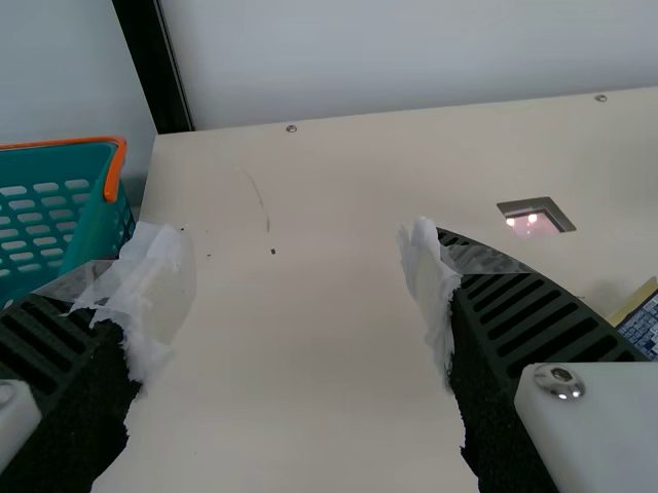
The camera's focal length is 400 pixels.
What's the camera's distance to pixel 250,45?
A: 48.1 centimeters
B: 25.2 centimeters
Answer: A
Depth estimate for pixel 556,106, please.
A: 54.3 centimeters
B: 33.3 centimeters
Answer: A
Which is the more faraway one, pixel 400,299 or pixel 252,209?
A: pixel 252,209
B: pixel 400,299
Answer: A
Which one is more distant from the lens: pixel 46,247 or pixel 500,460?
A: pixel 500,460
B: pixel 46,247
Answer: B
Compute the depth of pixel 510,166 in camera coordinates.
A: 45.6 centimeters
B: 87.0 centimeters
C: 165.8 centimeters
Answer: A
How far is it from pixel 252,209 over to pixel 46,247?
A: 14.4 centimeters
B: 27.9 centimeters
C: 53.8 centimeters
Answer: B
